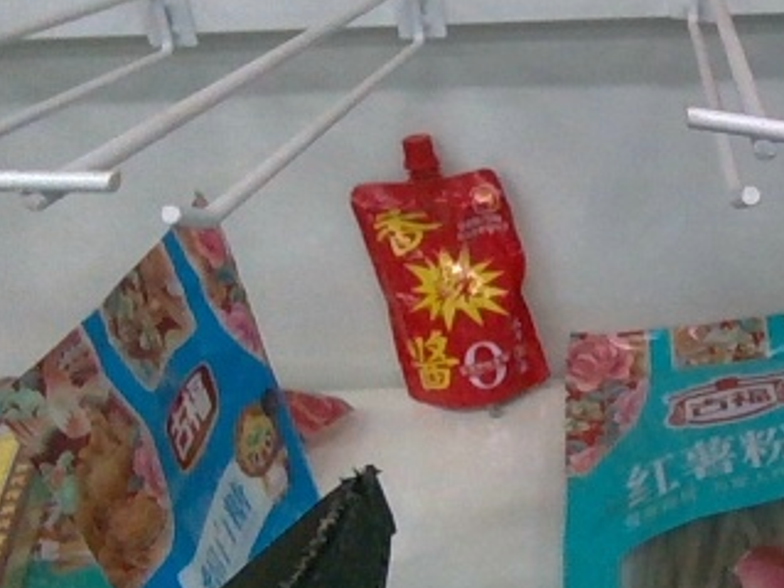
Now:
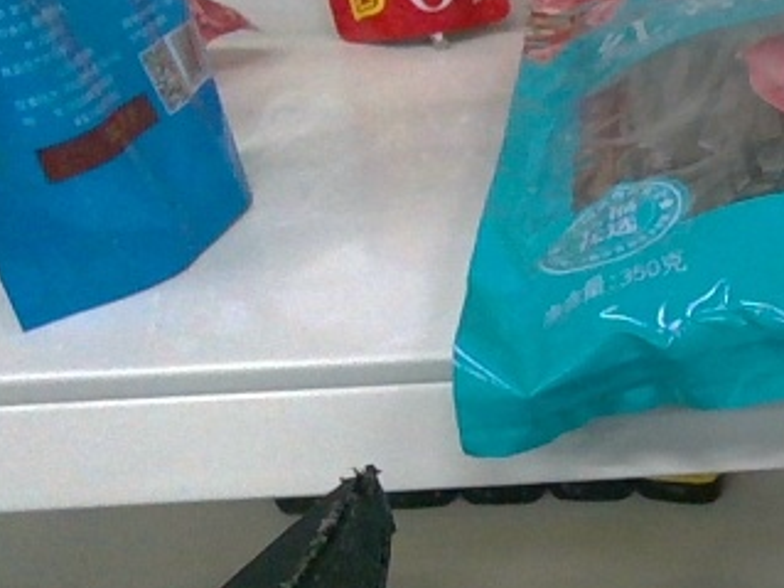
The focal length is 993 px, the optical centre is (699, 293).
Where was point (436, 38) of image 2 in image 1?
[491, 406]
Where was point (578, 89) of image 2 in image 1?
[614, 543]
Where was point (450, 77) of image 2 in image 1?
[508, 458]
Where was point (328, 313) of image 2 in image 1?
out of view
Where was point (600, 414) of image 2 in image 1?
out of view
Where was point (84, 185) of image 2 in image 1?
out of view
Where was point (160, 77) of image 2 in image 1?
out of view
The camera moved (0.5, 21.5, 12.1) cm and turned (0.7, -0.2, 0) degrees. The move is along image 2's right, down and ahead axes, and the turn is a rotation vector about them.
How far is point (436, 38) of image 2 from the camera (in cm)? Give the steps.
In image 1: (491, 406)
Lens distortion: small
Corrected for the turn = (491, 406) rotated by (-0.7, 0.2, 0) degrees = (494, 418)
Shift in y = 418 - 38 = 380 px
Pixels from centre = 418 - 293 = 125 px
Depth = (focal length * move down - pixels from centre * move ahead) / shift = (993 * 21.5 - 125 * 12.1) / 380 = (21349.5 - 1512.5) / 380 = 19837 / 380 = 52.2 cm
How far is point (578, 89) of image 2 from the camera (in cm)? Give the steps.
In image 1: (614, 543)
Lens distortion: small
Corrected for the turn = (614, 543) rotated by (-0.7, 0.2, 0) degrees = (617, 556)
Shift in y = 556 - 89 = 467 px
Pixels from centre = 556 - 293 = 263 px
Depth = (focal length * move down - pixels from centre * move ahead) / shift = (993 * 21.5 - 263 * 12.1) / 467 = (21349.5 - 3182.3) / 467 = 18167.2 / 467 = 38.9 cm
